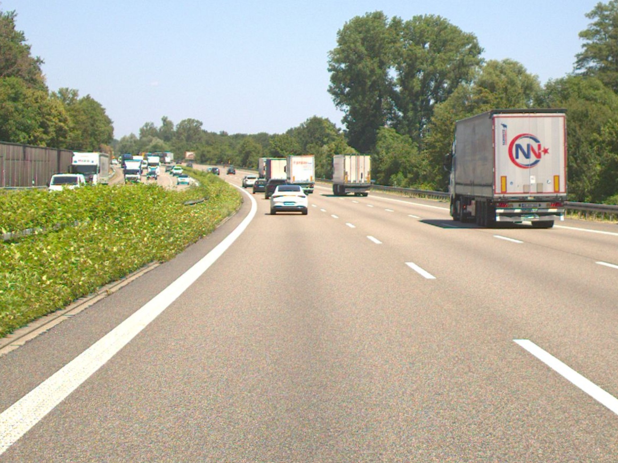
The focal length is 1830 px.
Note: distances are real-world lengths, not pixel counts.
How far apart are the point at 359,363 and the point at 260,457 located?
5.32m

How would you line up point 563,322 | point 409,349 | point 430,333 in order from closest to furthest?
point 409,349
point 430,333
point 563,322

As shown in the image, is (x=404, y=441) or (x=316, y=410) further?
(x=316, y=410)

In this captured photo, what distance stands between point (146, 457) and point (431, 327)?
942cm

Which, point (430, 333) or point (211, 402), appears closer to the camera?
point (211, 402)

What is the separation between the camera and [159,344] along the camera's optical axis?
17214 millimetres

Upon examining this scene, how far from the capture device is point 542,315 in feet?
68.7

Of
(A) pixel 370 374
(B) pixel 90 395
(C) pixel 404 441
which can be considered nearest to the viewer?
(C) pixel 404 441

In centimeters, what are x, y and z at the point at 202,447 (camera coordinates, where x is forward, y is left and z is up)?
(1057, 62, -124)

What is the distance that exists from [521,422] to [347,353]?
5061mm

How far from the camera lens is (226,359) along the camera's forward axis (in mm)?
15889

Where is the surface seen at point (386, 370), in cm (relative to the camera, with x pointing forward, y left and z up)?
(1497, -64, -113)

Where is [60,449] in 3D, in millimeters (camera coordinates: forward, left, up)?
(10469, 1418, -1239)

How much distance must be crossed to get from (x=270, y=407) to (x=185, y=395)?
3.33 feet

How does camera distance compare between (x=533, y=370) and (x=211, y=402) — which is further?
(x=533, y=370)

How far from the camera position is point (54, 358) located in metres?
15.9

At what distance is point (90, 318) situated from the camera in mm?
20573

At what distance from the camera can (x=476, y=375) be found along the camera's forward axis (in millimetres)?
14482

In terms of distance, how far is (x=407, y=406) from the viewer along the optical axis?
12503 mm

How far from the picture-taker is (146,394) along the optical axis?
13.3 metres

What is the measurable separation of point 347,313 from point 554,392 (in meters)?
8.19

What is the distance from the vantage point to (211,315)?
20.8m

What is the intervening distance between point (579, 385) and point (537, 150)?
47722 millimetres
